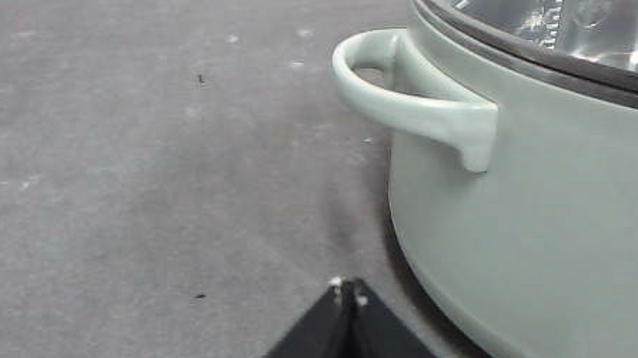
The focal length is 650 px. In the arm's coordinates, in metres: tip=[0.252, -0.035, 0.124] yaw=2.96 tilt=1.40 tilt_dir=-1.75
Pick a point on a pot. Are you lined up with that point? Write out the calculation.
Pot: at (584, 97)
Going straight down, the gripper lands: below the image
Gap right in the image: about 0.064 m
Gap up in the image: about 0.060 m
Image right, in the arm's axes = (cos(yaw), sin(yaw)) = (cos(2.96), sin(2.96)) = (-0.984, 0.181)
Image up, in the arm's axes = (-sin(yaw), cos(yaw)) = (-0.181, -0.984)
Move = gap right * image right + gap up * image up = 0.064 * (-0.984, 0.181) + 0.060 * (-0.181, -0.984) = (-0.074, -0.047) m
New position = tip + move = (0.252, -0.035) + (-0.074, -0.047) = (0.178, -0.082) m
Length of the move = sqrt((-0.074)^2 + (-0.047)^2) = 0.088 m
Lined up (within 0.02 m)? 0.088 >= 0.02, so no
